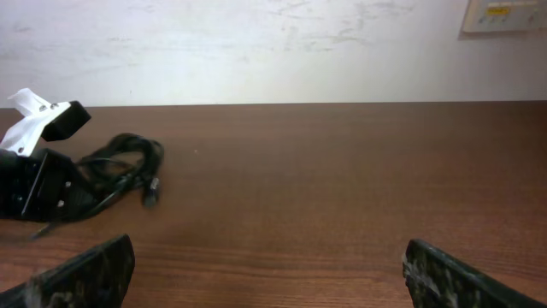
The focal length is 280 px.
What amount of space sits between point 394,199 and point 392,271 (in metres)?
0.106

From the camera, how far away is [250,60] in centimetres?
56.6

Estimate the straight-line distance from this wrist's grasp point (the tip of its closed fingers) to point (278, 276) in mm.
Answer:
187

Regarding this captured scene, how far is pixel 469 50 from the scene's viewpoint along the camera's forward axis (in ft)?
1.747

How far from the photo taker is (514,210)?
1.052ft

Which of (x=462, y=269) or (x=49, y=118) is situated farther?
(x=49, y=118)

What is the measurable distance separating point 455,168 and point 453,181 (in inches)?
1.42

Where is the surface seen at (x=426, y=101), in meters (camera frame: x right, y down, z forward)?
(0.335, -0.111, 0.592)

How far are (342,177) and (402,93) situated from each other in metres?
0.313

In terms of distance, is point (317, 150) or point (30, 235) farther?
point (317, 150)

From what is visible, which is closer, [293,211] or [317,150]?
[293,211]

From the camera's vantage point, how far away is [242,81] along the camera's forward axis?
59.2cm

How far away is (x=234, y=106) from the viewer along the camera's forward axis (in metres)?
0.612

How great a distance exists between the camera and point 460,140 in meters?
0.456

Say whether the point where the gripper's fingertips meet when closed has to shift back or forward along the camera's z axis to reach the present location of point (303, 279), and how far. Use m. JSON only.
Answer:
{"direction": "forward", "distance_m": 0.165}

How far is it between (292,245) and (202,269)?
0.094 m

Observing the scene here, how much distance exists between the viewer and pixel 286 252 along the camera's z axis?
0.285m

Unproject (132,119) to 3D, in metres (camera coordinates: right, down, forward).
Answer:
(-0.290, -0.070, 0.576)

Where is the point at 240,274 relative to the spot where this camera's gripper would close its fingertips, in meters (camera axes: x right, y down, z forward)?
(-0.029, 0.082, 0.172)

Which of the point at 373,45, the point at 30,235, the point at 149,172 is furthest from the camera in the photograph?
the point at 373,45

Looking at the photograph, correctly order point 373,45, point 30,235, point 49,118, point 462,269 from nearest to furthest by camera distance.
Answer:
point 462,269, point 49,118, point 30,235, point 373,45

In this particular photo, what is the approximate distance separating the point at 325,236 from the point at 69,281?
26.5 cm

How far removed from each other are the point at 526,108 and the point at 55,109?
782mm

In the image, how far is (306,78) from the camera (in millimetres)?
580

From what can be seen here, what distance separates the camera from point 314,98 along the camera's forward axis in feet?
1.982

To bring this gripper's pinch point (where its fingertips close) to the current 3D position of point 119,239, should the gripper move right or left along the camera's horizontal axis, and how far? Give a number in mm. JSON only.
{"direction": "left", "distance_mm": 48}

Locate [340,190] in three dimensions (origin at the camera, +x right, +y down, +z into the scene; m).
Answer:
(0.091, 0.049, 0.364)
